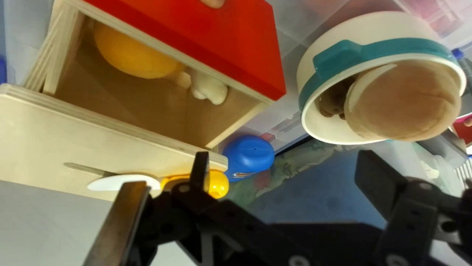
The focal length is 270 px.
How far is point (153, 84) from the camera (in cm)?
25.2
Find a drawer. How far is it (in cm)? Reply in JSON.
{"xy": [153, 103], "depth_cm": 24.3}
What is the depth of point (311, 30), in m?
0.239
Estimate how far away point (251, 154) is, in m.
0.370
